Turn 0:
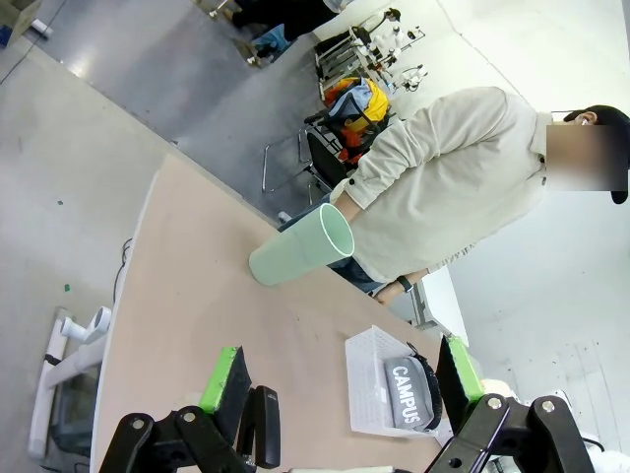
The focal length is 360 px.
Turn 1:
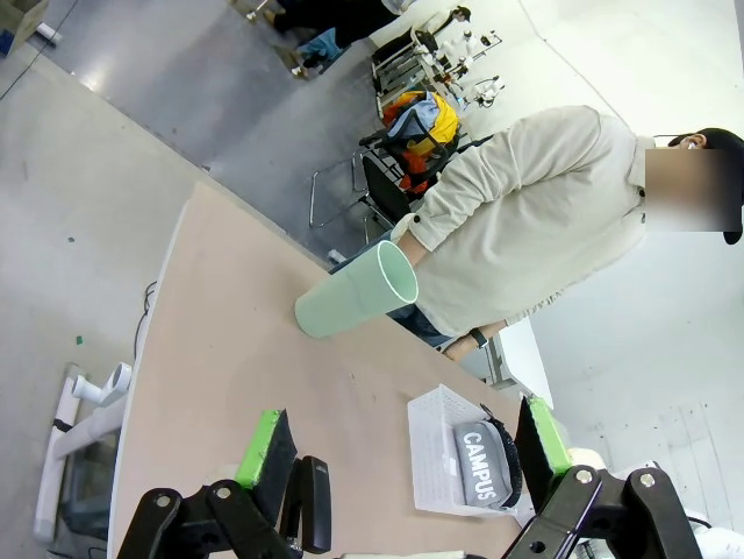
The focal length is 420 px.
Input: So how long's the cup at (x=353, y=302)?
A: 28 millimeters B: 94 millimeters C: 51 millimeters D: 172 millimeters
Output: D: 172 millimeters
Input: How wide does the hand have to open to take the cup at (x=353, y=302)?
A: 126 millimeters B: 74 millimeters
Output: B: 74 millimeters
